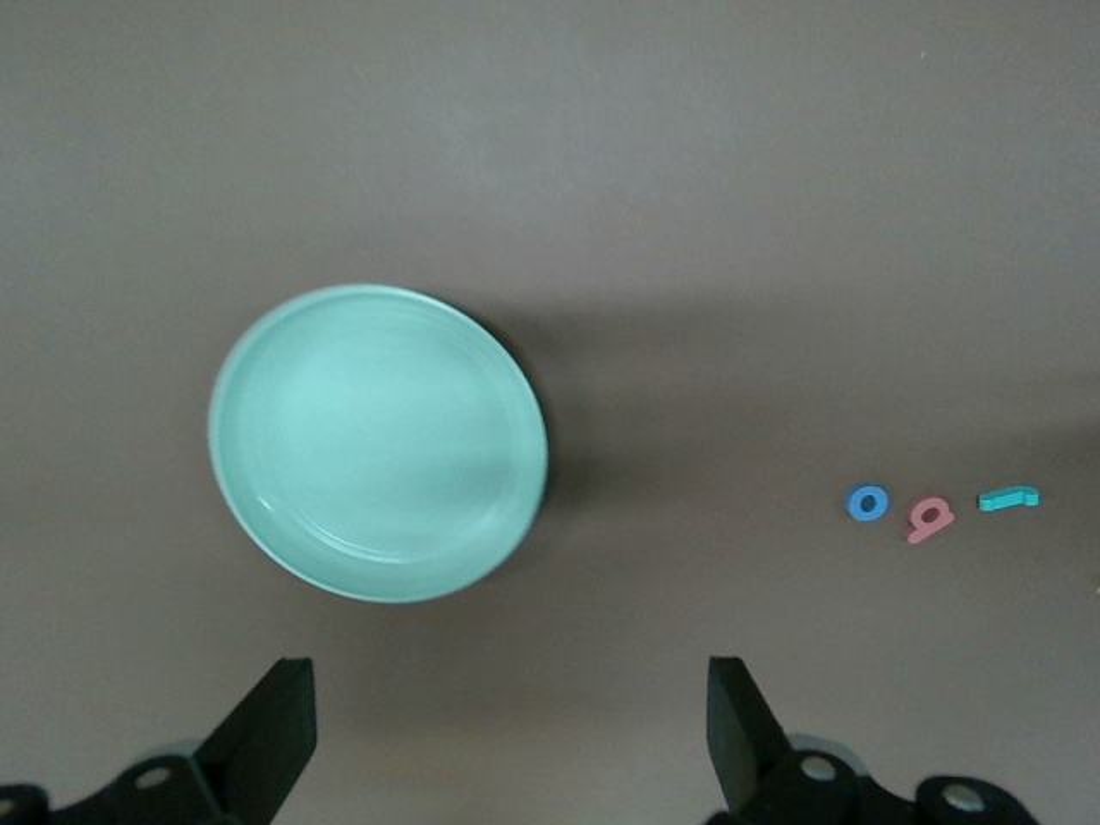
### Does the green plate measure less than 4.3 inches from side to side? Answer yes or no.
No.

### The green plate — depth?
That's 16.3 inches.

